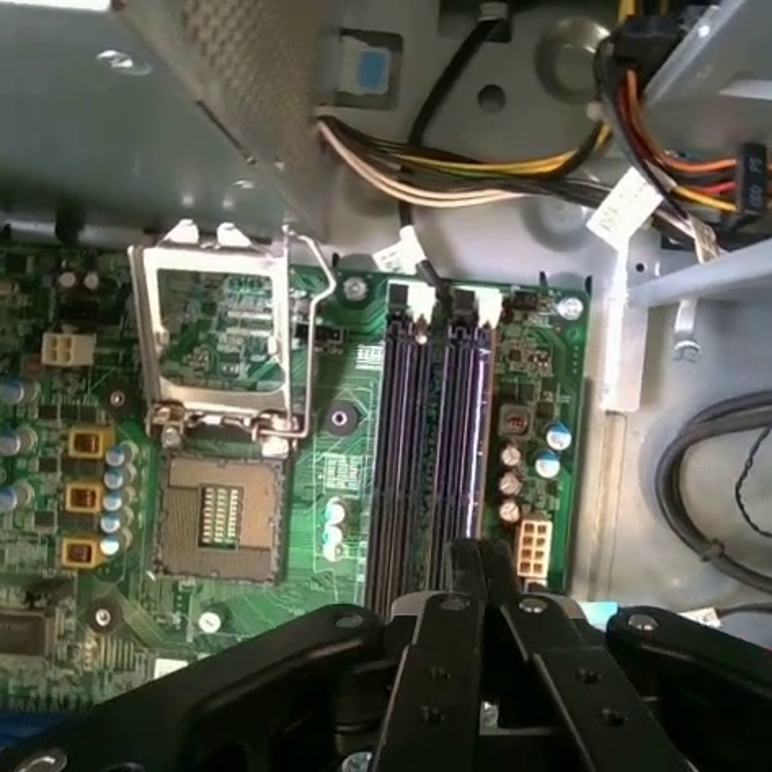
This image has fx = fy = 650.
Could you tell me whether the small white sticker seen at column 634, row 199 would fit into a gap 3 centimetres wide?
=> yes
